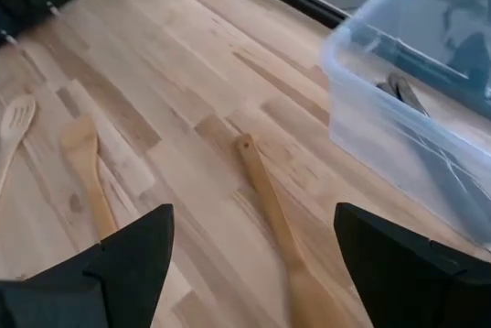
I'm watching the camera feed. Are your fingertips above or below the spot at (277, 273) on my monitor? The fingertips appear above the spot at (277, 273) in the picture.
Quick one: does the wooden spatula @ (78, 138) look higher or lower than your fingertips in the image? The wooden spatula @ (78, 138) is higher in the image.
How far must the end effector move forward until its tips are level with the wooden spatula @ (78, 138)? 0.357 m ahead.
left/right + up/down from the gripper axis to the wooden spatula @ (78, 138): It's 0.256 m to the left and 0.072 m down in the gripper's frame.
